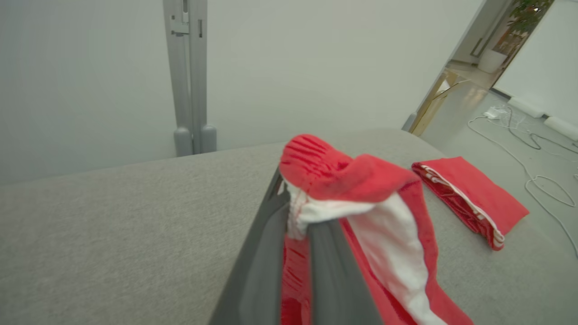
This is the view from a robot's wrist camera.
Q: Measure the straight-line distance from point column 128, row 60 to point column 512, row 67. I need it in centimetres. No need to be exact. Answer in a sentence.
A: The straight-line distance between point column 128, row 60 and point column 512, row 67 is 451 centimeters.
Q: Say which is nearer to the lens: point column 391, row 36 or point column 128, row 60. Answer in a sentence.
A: Of the two, point column 391, row 36 and point column 128, row 60, the one nearest the camera is point column 128, row 60.
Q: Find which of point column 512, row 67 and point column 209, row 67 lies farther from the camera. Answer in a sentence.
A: Between point column 512, row 67 and point column 209, row 67, the more distant from the lens is point column 512, row 67.
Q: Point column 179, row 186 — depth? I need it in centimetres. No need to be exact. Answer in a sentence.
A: Seen from the camera, point column 179, row 186 lies at a depth of 28 centimeters.
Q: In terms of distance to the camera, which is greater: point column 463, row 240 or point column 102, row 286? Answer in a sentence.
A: Comparing how far point column 463, row 240 and point column 102, row 286 are from the camera, the farther is point column 463, row 240.
